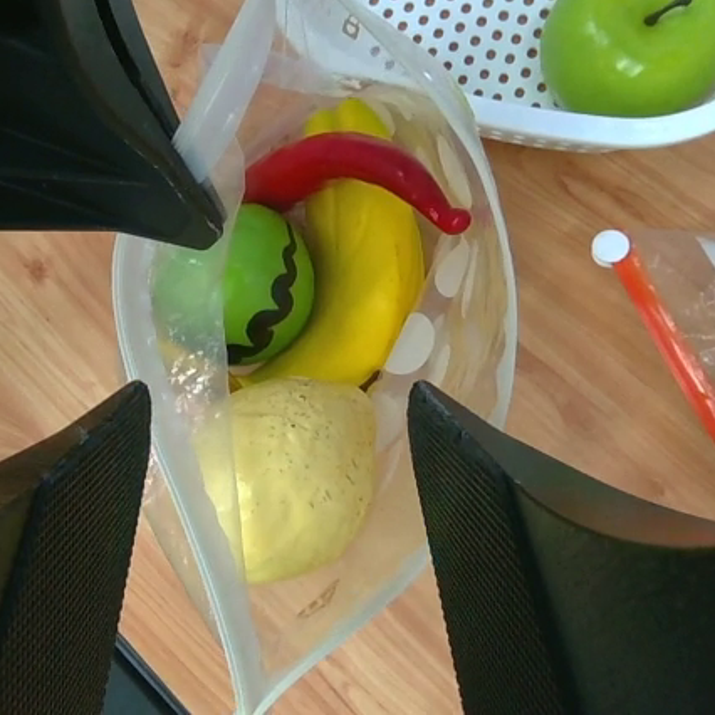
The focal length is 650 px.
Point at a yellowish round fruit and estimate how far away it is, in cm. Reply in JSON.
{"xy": [286, 472], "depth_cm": 22.6}
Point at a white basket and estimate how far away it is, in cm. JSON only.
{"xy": [512, 126], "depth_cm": 27.3}
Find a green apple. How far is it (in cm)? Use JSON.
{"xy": [628, 44], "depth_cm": 28.3}
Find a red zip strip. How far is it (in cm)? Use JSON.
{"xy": [685, 371], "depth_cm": 27.6}
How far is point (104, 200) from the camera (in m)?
0.17
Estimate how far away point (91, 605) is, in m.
0.10
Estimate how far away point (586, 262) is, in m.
0.34
